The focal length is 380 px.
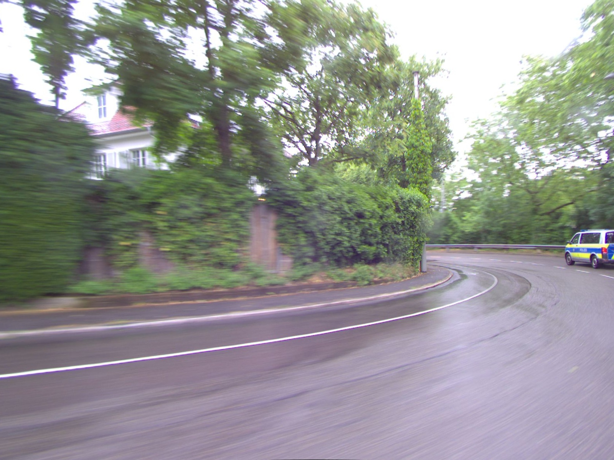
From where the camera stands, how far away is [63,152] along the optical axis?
723 centimetres

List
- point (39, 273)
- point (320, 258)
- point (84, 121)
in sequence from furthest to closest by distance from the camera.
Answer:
1. point (320, 258)
2. point (84, 121)
3. point (39, 273)

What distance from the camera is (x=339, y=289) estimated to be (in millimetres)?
10769

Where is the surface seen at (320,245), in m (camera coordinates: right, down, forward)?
(0.42, 0.46, 11.83)

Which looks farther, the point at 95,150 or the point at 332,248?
the point at 332,248

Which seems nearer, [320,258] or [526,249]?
[320,258]

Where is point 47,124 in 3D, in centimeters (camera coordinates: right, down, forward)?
(-470, -183, 700)

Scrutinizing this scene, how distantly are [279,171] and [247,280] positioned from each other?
14.1 feet

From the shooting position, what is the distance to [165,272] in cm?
881

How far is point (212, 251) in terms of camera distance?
9495 mm

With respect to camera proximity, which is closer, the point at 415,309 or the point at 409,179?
the point at 415,309

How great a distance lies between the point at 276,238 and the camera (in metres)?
10.9

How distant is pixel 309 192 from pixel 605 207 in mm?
24765

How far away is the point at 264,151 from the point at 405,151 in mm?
10615

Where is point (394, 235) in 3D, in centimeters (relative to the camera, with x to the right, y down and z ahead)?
(369, 21, 1581)

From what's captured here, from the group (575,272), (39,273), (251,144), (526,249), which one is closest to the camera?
(39,273)

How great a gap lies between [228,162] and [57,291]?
4.73 metres

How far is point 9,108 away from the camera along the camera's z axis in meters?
6.94

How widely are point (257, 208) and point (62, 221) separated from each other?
4665 millimetres

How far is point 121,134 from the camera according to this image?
17976 mm

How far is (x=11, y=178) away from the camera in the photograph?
268 inches

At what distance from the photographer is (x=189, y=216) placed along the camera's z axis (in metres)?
9.12

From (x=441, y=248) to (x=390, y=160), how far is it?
931 inches
